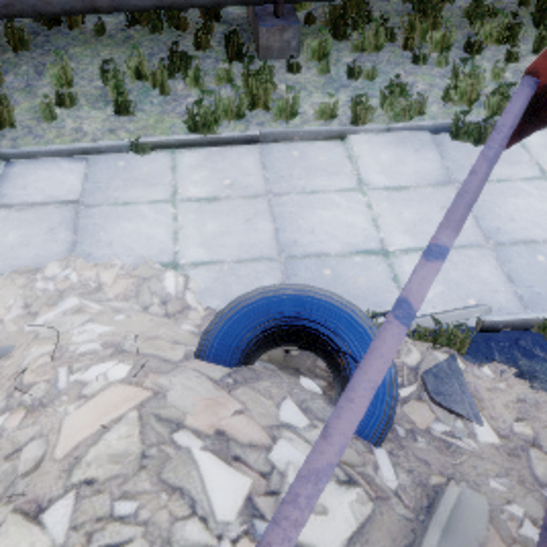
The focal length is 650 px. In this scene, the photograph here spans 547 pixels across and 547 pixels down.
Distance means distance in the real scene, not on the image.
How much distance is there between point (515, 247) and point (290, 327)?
2.86m

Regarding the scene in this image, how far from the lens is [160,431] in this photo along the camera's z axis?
364 cm

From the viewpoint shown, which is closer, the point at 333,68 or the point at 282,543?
the point at 282,543

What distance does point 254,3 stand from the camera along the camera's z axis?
28.6ft

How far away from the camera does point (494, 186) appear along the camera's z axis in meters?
7.14

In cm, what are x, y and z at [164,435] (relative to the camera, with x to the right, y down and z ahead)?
(-63, 91, 362)

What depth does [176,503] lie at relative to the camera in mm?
3314

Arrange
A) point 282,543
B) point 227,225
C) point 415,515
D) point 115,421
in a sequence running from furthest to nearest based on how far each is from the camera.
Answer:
point 227,225 > point 415,515 > point 115,421 > point 282,543

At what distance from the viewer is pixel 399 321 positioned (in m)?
1.83

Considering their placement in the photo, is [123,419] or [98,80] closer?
[123,419]

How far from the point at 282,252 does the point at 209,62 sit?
415cm

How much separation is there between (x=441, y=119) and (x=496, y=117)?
0.62m

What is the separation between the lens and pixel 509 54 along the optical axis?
9.16 metres

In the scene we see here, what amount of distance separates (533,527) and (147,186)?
188 inches

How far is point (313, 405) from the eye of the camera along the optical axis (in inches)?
172

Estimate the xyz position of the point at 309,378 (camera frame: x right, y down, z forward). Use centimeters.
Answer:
(24, 79, 496)

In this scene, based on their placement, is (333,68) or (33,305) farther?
(333,68)

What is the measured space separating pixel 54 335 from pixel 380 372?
3.82 metres

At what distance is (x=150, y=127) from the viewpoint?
7.89 m

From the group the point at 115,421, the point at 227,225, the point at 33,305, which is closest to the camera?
the point at 115,421

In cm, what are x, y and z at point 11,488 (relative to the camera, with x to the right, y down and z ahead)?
(-143, 117, 345)

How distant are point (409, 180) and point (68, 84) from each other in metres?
4.66

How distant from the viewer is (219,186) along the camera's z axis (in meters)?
7.03
